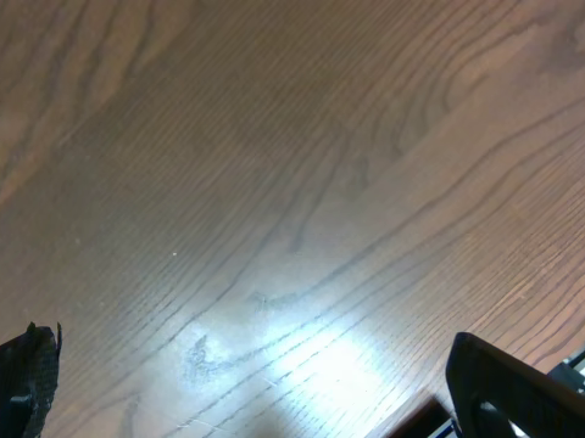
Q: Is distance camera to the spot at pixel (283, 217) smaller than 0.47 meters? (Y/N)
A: Y
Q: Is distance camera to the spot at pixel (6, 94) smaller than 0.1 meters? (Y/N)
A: N
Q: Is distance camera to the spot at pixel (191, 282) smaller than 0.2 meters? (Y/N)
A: N
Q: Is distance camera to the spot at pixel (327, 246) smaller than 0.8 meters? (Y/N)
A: Y
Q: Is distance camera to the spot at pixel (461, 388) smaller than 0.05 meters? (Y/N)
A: N
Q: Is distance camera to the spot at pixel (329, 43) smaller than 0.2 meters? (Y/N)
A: N
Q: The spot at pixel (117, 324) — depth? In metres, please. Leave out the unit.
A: 0.299
